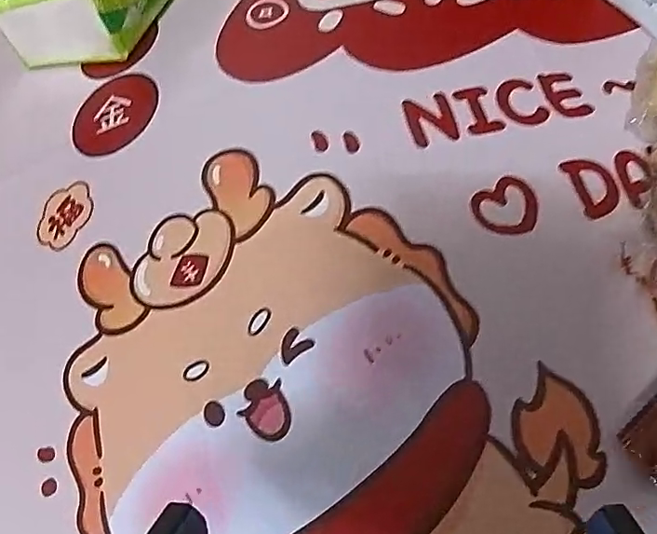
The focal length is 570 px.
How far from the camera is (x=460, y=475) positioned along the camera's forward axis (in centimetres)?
19.0

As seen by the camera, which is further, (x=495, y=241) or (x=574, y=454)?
(x=495, y=241)

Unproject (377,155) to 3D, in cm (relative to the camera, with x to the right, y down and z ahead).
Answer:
(2.2, -5.2, 26.1)

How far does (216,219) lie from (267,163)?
0.119 ft

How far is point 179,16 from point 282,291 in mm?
223

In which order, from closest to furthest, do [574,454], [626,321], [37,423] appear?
[574,454], [626,321], [37,423]

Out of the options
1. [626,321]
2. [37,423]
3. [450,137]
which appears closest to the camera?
[626,321]

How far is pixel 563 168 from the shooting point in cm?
24.4

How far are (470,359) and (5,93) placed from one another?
0.36m

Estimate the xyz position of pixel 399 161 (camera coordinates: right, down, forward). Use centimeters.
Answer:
(3.1, -4.8, 25.7)

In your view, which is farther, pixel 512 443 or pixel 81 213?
pixel 81 213

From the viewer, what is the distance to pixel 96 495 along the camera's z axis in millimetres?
209

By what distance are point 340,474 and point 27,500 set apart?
5.58 inches

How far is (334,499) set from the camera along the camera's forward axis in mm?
193

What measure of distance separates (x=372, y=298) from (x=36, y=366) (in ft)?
0.52

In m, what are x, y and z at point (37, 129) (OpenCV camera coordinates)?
(-0.182, -0.092, 0.321)

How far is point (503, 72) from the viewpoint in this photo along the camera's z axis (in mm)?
277

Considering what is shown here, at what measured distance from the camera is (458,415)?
0.658 feet

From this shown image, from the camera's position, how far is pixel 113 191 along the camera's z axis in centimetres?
28.0

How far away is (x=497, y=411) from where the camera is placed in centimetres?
19.9

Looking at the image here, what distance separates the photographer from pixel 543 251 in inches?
8.89

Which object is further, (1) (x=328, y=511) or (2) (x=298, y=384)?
(2) (x=298, y=384)

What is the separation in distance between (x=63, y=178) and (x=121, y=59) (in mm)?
89
